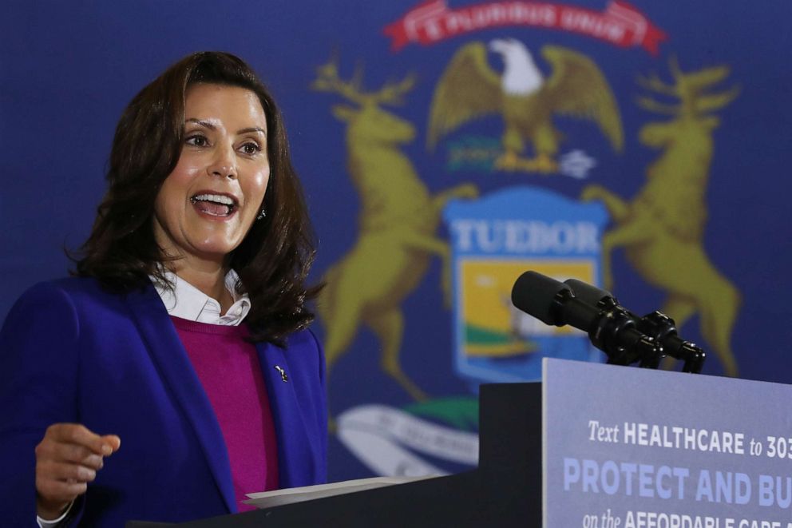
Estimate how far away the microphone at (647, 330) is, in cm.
332.9
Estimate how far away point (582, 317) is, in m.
3.340
